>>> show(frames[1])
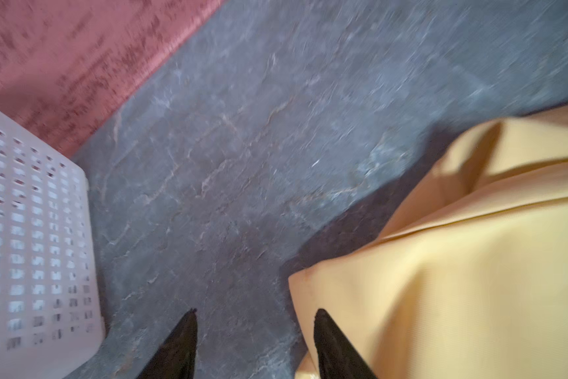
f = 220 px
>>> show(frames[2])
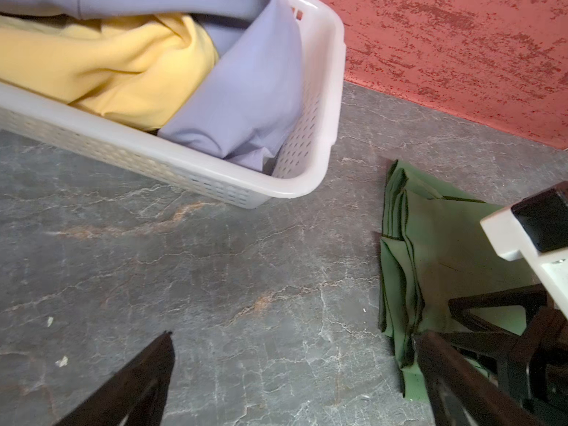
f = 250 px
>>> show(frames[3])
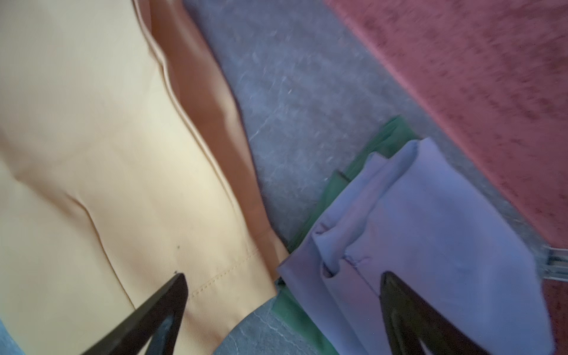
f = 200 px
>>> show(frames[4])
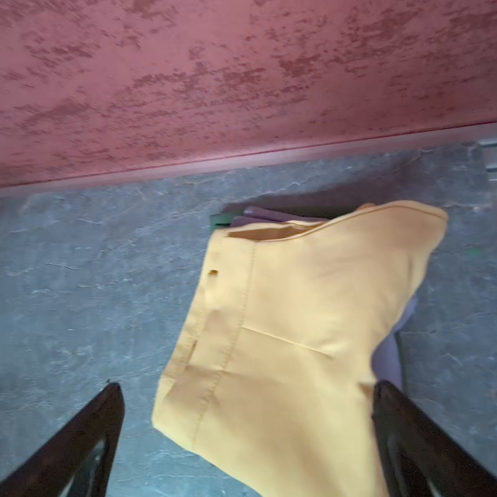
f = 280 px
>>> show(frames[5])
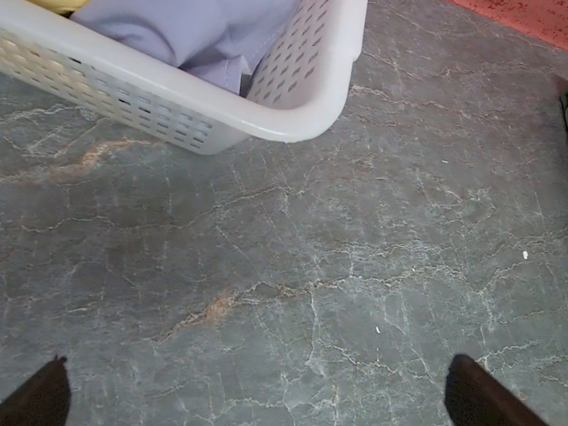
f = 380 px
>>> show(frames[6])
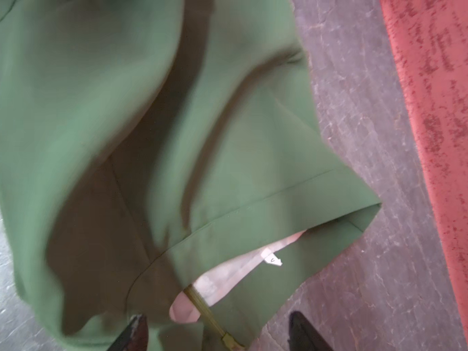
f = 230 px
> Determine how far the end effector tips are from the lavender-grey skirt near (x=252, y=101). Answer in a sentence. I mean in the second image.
The lavender-grey skirt near (x=252, y=101) is 15 cm away.
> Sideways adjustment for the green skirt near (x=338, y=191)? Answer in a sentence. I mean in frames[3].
That's 6 cm to the right.
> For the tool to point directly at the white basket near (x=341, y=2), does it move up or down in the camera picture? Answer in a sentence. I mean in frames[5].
Head up to aim at the white basket near (x=341, y=2).
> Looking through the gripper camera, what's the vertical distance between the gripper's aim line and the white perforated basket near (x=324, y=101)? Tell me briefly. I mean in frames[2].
7 cm up.
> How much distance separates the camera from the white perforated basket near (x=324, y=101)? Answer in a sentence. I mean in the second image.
Its depth is about 22 cm.
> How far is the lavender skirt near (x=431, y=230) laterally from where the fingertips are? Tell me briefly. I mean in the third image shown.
Roughly 14 cm to the right.
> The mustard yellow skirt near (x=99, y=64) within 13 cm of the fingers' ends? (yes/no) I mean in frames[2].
No.
